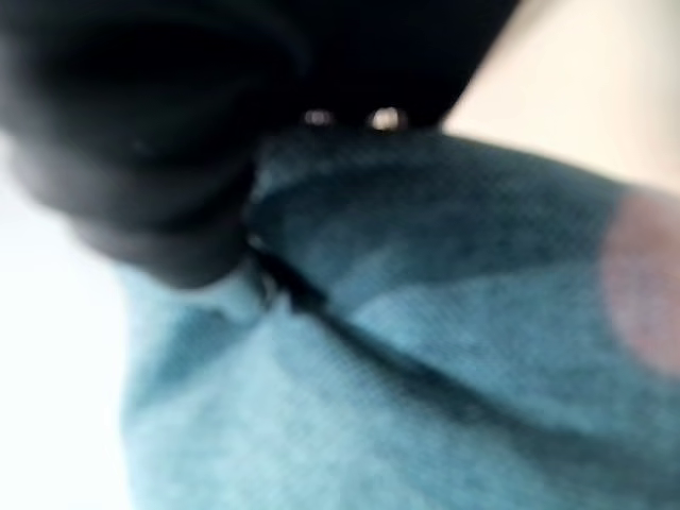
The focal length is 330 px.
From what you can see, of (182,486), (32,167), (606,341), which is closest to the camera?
(32,167)

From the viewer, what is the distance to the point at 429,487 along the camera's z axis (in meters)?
0.077

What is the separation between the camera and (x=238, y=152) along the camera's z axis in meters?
0.061

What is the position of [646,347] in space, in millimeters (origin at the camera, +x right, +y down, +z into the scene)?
(71, 17, 74)

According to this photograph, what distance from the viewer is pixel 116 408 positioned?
4.34 inches

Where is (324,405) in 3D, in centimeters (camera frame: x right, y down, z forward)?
(0.0, 3.4, 8.5)

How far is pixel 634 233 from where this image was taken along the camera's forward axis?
0.076m

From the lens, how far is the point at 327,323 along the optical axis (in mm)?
88

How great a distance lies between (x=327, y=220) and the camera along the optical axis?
3.45 inches

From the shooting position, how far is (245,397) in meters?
0.095

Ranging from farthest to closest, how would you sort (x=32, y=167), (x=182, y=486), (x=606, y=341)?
(x=182, y=486) → (x=606, y=341) → (x=32, y=167)

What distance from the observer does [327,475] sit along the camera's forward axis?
0.085 meters

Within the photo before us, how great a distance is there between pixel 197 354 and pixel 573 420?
0.325 feet

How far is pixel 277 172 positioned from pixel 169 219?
1.48 inches

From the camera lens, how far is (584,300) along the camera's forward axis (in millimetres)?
76

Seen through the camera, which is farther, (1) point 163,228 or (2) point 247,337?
(2) point 247,337

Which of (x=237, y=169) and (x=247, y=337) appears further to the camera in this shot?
(x=247, y=337)

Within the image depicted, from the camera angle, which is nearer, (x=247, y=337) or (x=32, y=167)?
(x=32, y=167)

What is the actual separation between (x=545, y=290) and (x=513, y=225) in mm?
16

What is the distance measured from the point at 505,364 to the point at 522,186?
42mm

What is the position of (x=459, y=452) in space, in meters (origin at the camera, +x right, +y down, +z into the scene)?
(0.030, 0.041, 0.076)

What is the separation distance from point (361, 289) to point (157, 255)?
47 millimetres
